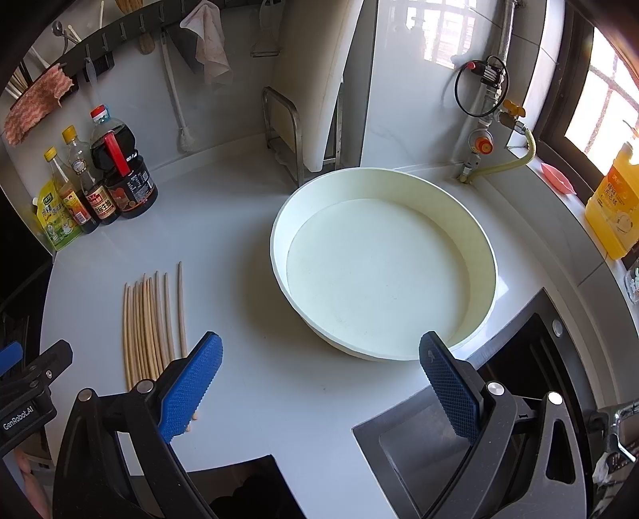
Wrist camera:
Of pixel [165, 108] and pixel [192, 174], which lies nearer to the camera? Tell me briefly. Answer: Pixel [165, 108] sits closer.
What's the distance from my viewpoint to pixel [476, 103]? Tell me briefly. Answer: Depth: 339 millimeters.
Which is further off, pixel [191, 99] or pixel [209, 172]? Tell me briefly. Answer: Pixel [209, 172] lies farther out.
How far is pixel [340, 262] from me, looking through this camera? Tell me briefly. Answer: About 324 millimeters from the camera.
